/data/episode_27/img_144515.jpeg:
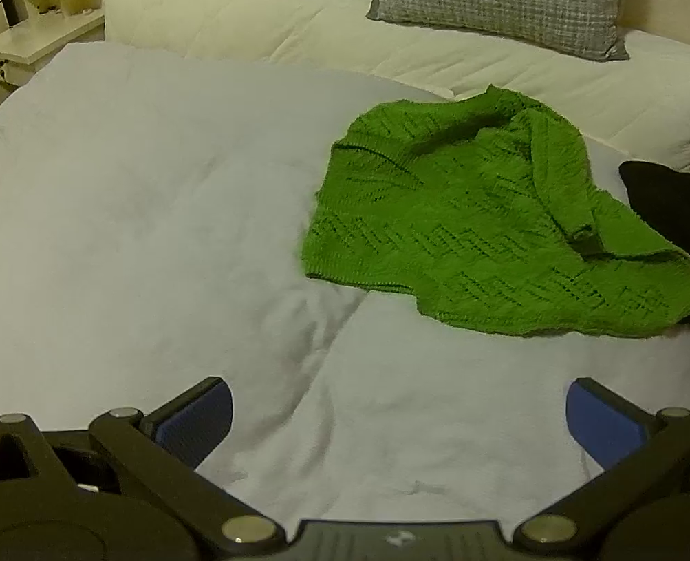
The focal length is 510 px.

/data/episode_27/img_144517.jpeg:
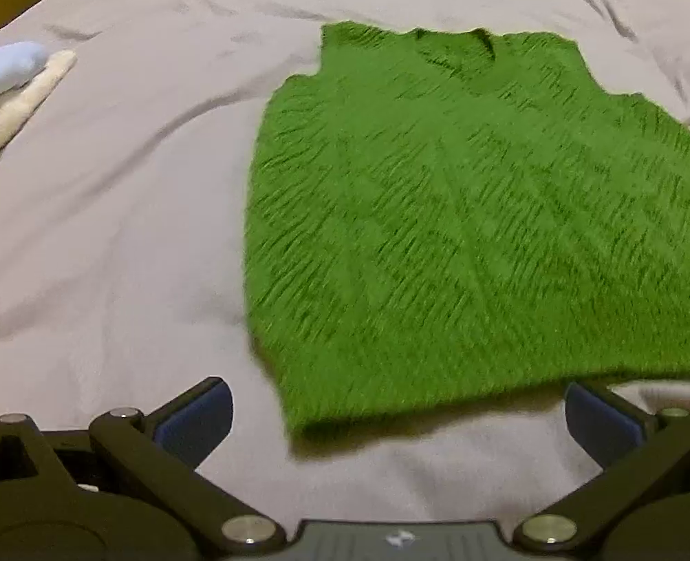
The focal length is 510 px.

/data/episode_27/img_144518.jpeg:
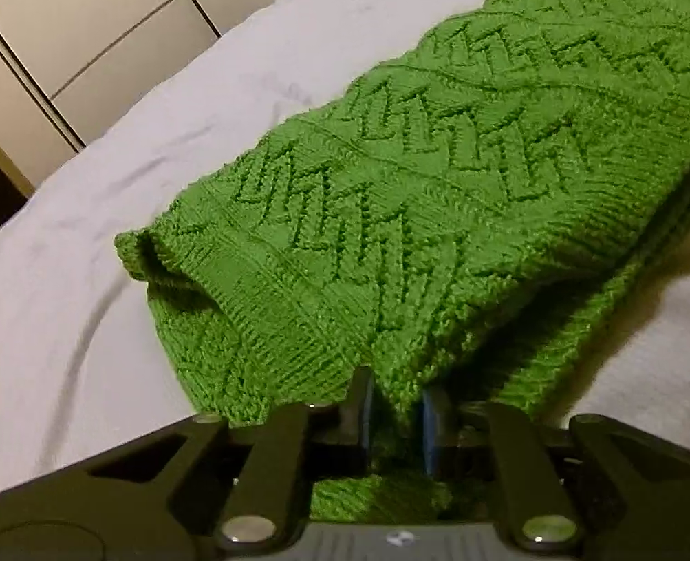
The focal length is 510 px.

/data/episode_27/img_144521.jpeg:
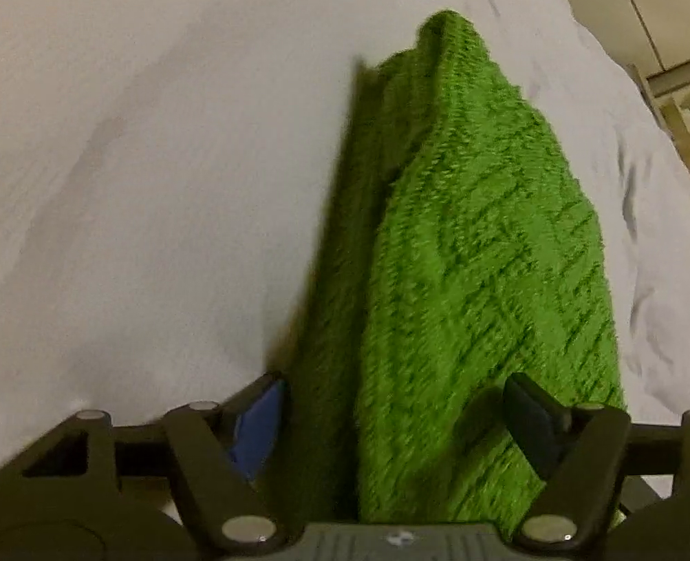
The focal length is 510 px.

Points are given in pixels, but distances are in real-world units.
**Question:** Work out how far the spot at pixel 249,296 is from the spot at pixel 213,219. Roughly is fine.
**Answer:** The straight-line distance between the spot at pixel 249,296 and the spot at pixel 213,219 is 21 mm.

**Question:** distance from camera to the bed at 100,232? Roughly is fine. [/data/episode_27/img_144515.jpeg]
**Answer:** Seen from the camera, the bed at 100,232 lies at a depth of 593 mm.

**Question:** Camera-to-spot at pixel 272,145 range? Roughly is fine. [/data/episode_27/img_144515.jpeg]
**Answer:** The estimated depth of the spot at pixel 272,145 from the camera is 709 mm.

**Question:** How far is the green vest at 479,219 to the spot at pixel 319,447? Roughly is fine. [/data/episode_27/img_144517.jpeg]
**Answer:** The direct distance between the green vest at 479,219 and the spot at pixel 319,447 works out to 161 mm.

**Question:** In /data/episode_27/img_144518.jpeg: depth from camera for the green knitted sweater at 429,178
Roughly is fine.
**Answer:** The image puts the green knitted sweater at 429,178 at a depth of 208 mm.

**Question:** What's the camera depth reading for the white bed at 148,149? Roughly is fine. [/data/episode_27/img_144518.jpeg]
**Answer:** Relative to the camera, the white bed at 148,149 sits at a depth of 661 mm.

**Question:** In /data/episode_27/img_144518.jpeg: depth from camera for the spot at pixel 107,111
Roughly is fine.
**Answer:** The spot at pixel 107,111 appears at a camera distance of 1862 mm.

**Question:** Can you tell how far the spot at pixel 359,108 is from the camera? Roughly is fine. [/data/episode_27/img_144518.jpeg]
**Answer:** The z-distance from the camera to the spot at pixel 359,108 is 278 mm.

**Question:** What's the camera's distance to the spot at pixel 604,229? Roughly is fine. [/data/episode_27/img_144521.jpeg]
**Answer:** From the look of it, the spot at pixel 604,229 is 565 mm from the camera.

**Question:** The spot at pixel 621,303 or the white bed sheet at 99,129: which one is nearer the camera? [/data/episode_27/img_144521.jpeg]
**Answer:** Looking at the spot at pixel 621,303 and the white bed sheet at 99,129, the camera sits closer to the white bed sheet at 99,129.

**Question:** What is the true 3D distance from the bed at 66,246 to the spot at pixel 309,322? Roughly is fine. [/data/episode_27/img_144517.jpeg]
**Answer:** The direct distance between the bed at 66,246 and the spot at pixel 309,322 works out to 185 mm.

